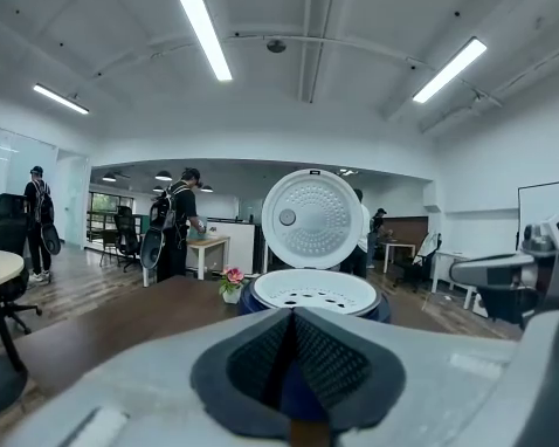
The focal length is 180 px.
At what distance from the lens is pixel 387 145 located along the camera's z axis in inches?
111.57

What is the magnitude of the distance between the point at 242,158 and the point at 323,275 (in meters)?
2.994

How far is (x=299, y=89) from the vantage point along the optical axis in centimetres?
260.3

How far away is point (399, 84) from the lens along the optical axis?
2.006 meters

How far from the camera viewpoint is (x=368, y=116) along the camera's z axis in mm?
2833

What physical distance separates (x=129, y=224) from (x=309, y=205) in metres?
3.286

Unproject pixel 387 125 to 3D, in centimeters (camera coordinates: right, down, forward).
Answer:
(209.1, -190.5, 281.4)

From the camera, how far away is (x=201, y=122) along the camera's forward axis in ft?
9.779

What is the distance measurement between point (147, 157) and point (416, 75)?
195.40 inches

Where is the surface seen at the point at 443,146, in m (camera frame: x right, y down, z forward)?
(3.235, -1.512, 2.510)

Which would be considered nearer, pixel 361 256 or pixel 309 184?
pixel 309 184

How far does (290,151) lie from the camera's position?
2.959m

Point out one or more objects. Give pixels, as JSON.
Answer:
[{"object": "steamer tray", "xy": [315, 291]}]

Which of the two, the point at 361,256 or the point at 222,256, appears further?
the point at 222,256

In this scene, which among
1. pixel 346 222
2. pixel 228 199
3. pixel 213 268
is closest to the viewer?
pixel 346 222

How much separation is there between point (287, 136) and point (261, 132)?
0.471 m

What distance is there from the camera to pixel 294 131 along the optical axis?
2.941 metres

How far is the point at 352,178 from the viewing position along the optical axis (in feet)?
19.449
